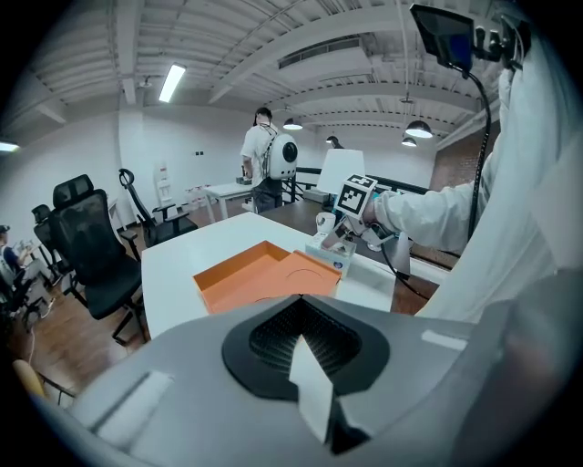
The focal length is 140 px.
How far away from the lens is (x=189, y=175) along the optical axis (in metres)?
2.31

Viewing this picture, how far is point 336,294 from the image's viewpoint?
0.32 m

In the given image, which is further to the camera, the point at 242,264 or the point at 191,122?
the point at 191,122

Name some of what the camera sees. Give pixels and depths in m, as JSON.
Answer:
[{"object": "box", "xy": [265, 274], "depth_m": 0.293}]

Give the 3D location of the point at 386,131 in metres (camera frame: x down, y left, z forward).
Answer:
(-2.943, -2.746, 3.030)

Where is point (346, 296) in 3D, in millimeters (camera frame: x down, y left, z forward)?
(164, -135, 315)

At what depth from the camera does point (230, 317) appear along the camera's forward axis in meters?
0.07

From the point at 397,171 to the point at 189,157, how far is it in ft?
17.26

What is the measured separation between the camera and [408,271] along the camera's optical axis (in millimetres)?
376

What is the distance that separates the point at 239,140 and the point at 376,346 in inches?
153.27

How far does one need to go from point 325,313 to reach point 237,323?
53 millimetres

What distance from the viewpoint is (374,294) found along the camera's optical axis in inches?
12.43

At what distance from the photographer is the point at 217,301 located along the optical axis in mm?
286

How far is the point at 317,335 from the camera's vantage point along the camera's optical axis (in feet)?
0.28

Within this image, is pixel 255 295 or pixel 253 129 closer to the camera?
pixel 255 295

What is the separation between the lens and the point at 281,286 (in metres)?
0.26

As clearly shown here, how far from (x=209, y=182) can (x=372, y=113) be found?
4656 mm

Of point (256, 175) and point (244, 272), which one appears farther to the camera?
point (256, 175)
